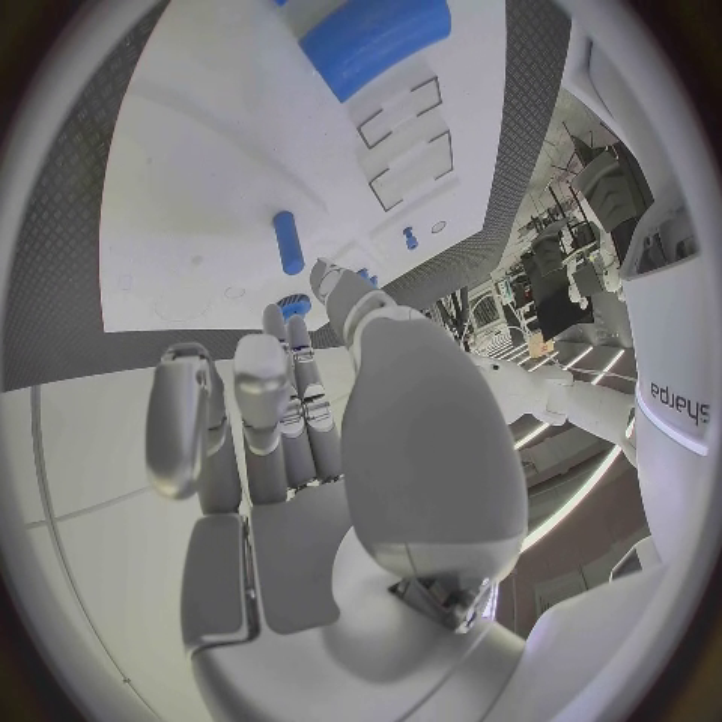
The estimated depth of point (411, 227) from the camera is 21.6 centimetres.
Given point (303, 215) and point (336, 137), the farther one from the lens is point (303, 215).
As the crow flies, point (303, 215) to point (390, 172) is 7.5 centimetres.
